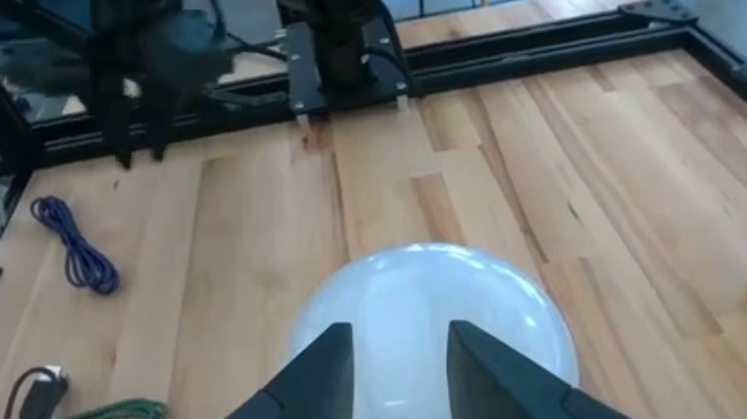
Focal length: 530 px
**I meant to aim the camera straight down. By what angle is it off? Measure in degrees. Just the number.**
47

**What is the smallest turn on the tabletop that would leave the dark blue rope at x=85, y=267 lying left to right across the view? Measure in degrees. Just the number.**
47

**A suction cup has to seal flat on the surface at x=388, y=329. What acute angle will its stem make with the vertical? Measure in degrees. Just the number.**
5

